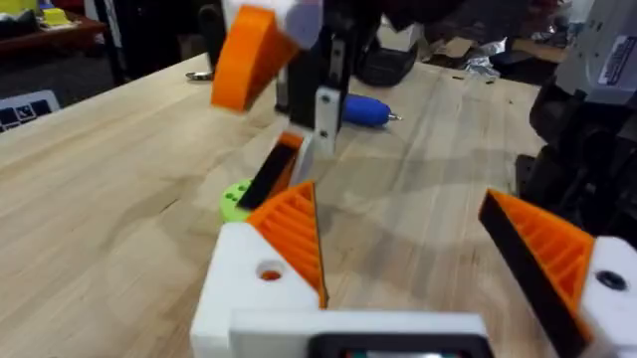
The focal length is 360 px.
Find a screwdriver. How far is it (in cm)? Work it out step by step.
Position in the image: (368, 112)
Opposite edges: (370, 125), (375, 100)
Apparent size = √((375 - 370)² + (125 - 100)²) = 25 px
True size ≈ 4.2 cm
Distance = focal length · true size / apparent size = 360 · 4.2 / 25 = 60.5 cm
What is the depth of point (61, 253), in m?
0.35
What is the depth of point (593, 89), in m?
0.34
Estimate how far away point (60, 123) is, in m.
0.56
